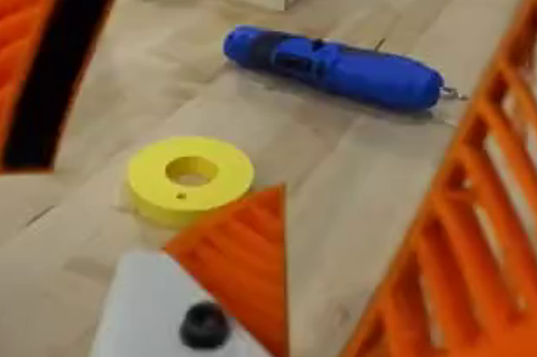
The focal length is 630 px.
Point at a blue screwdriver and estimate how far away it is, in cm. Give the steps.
Pixel: (386, 80)
Edges: (225, 40), (447, 95)
Apparent size = sqrt((447 - 225)^2 + (95 - 40)^2) = 229 px
Physical size: about 21.1 cm
Depth = focal length * physical size / apparent size = 630 * 21.1 / 229 = 58.0 cm
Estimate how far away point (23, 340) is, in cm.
34.0
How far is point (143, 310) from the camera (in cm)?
11.4
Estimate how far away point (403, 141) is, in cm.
52.6
